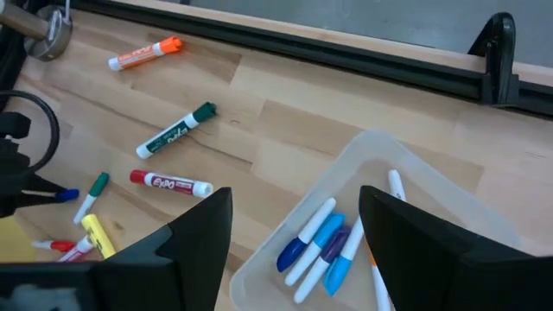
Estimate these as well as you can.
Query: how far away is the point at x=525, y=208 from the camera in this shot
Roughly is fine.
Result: 22 centimeters
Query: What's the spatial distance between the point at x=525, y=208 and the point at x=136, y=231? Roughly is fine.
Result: 41 centimeters
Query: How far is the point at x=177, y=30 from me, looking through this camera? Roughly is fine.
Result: 39 centimeters
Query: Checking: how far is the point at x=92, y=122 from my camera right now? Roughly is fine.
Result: 43 centimeters
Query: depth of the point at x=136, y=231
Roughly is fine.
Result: 36 centimeters
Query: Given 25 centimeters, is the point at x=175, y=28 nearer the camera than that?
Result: no
